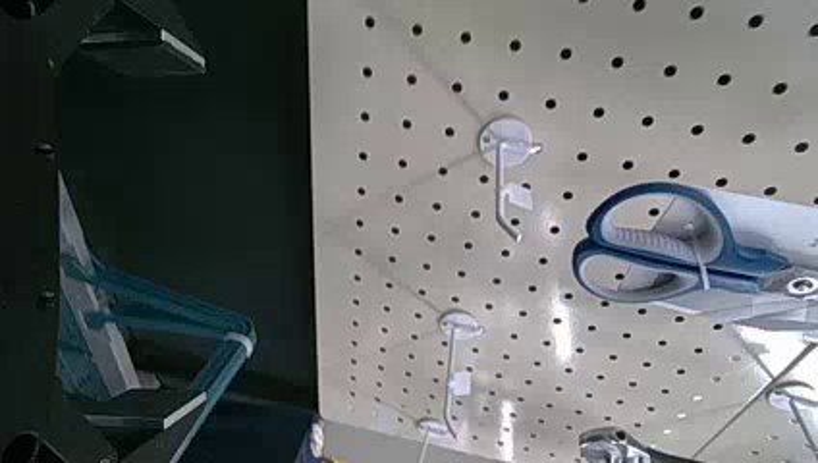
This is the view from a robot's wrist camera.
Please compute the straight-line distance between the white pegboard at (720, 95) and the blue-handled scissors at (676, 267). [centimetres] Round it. I get 11 centimetres.
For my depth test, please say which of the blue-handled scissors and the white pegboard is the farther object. The farther one is the white pegboard.
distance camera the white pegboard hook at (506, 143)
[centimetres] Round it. Depth: 27 centimetres.
